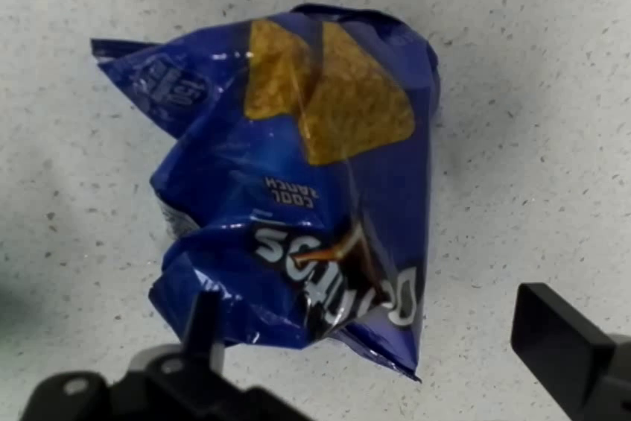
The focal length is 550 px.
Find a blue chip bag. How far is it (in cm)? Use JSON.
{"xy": [290, 95], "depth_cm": 13.7}
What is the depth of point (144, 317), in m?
0.23
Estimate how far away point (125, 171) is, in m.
0.20
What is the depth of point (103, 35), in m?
0.18
